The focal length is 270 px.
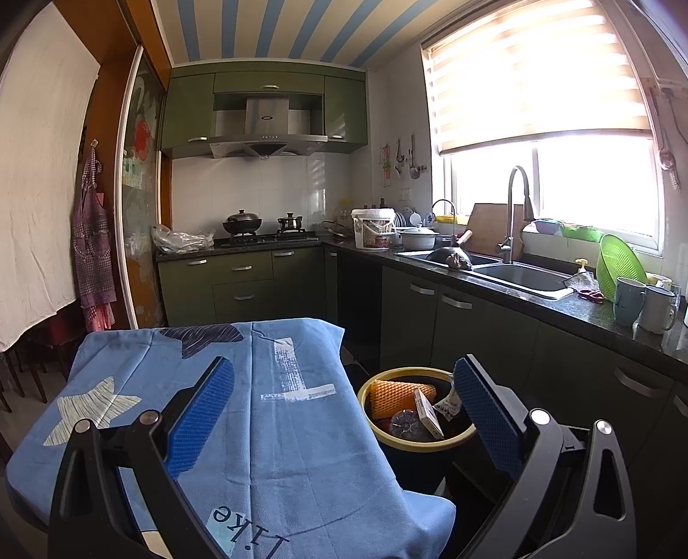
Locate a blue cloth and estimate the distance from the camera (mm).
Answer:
[272,427], 319 mm

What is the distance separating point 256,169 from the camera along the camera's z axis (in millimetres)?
2229

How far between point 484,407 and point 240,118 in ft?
8.71

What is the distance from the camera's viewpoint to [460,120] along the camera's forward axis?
1368 mm

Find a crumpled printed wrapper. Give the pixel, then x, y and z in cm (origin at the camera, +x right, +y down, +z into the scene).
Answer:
(449, 407), at (19.7, 23.6, 43.9)

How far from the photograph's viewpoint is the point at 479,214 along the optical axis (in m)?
1.31

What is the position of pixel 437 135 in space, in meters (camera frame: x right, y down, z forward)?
(0.626, -0.960, 1.562)

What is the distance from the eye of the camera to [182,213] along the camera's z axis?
2.06 meters

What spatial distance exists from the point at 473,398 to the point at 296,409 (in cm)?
32.7

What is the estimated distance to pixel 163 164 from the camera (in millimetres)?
1723

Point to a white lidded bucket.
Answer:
(373, 228)

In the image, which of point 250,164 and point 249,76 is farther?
point 250,164

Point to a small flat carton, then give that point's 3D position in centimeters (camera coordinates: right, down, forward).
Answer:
[425, 412], at (13.0, 21.1, 38.3)

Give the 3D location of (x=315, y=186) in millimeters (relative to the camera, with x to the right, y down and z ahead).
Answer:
(-264, -881, 2460)

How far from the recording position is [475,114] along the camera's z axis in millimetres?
1246

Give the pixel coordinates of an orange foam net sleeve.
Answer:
[396,394]

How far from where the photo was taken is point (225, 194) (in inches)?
85.50

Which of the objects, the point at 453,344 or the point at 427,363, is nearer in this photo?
the point at 453,344

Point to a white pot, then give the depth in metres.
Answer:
[418,238], 1.384 metres

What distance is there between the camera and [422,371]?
1.740 feet

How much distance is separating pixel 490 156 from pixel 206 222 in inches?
88.07

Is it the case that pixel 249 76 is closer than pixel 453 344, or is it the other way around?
pixel 453 344

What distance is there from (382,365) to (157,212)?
192.0 centimetres
